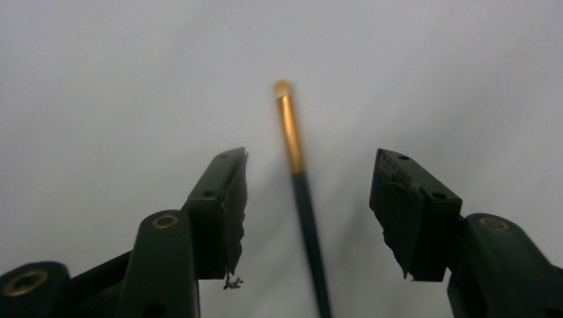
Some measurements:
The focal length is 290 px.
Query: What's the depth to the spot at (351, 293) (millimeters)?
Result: Approximately 145 millimeters.
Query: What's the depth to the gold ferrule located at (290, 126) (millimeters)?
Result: Approximately 139 millimeters.
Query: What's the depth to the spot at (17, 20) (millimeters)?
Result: Approximately 138 millimeters.
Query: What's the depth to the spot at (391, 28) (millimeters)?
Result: Approximately 139 millimeters.
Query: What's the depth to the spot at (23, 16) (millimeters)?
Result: Approximately 138 millimeters.
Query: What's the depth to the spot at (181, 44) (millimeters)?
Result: Approximately 139 millimeters.
